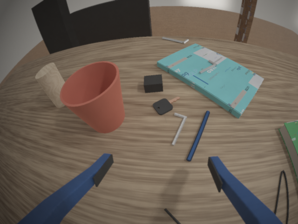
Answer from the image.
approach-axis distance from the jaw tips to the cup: 75 millimetres
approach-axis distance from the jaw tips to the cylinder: 71 millimetres
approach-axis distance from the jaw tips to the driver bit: 54 millimetres
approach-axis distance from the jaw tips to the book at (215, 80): 130 millimetres
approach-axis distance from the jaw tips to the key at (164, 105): 98 millimetres
